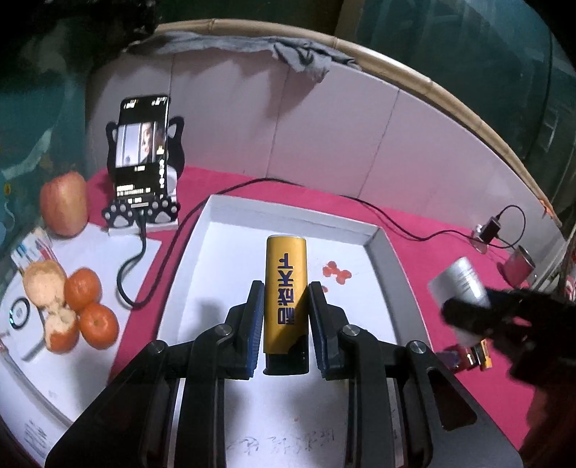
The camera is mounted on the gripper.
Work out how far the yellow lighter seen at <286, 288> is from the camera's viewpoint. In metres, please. 0.114 metres.
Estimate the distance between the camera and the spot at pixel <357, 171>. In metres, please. 0.417 metres.
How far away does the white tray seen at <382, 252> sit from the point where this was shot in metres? 0.305 metres.
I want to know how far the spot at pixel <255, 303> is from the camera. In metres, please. 0.098 metres.
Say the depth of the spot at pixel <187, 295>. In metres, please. 0.206 metres.
